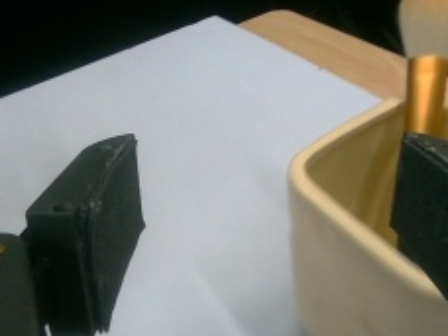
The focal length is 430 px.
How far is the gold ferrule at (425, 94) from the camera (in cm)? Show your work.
True size ≈ 1.6 cm
Edge pixels: (406, 92), (445, 96)
Apparent size = √((445 − 406)² + (96 − 92)²) = 39 px
Depth = focal length × true size / apparent size = 430 × 1.6 / 39 = 17.6 cm
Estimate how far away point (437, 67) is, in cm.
17.2
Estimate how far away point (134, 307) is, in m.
0.25
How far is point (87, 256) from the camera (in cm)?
7.6
